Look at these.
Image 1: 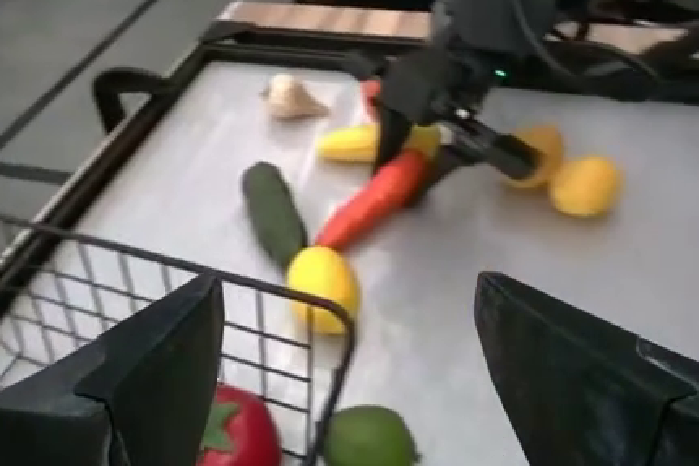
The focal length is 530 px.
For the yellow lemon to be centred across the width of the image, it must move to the left.
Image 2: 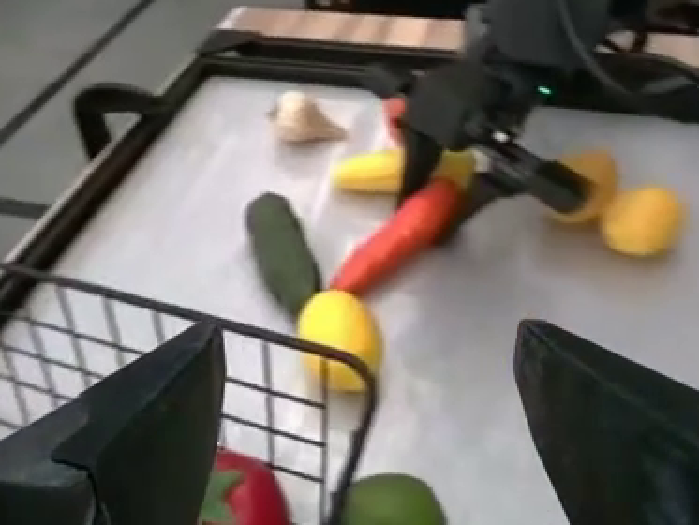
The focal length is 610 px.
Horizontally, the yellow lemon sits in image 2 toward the right.
